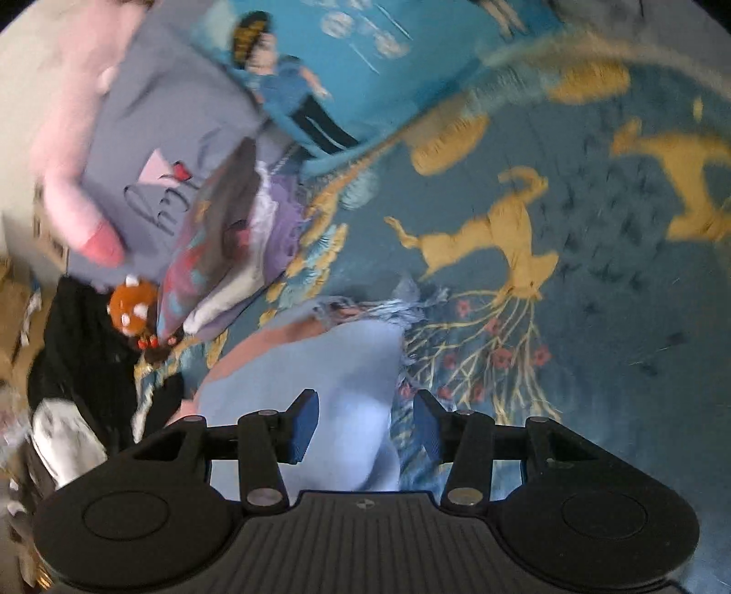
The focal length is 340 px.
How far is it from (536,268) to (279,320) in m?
0.219

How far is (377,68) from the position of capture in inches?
11.40

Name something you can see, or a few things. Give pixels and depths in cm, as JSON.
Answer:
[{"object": "orange toy", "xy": [133, 306], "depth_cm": 66.7}, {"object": "bedspread", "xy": [594, 274], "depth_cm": 14.9}, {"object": "teal printed cloth", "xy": [347, 69], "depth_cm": 29.8}]

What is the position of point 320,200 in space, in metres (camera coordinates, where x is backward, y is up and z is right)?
(-0.401, 0.146, -0.057)

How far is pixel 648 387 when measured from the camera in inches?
4.40

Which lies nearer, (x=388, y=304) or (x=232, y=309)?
(x=388, y=304)

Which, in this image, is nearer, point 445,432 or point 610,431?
point 445,432

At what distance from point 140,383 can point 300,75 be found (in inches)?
33.36

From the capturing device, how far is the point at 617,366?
0.126 metres

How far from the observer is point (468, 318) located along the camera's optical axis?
0.197 m

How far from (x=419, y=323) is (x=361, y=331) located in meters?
0.039

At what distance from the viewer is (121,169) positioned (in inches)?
21.35

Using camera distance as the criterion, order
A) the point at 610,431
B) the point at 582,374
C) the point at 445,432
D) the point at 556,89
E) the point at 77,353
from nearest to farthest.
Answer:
the point at 445,432 → the point at 610,431 → the point at 582,374 → the point at 556,89 → the point at 77,353

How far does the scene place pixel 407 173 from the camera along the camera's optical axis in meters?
0.302

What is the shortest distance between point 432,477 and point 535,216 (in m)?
0.168

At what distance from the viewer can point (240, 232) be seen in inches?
13.98

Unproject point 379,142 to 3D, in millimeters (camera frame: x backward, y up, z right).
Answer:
(-350, 200, 14)

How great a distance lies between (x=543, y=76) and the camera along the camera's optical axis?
0.222 m
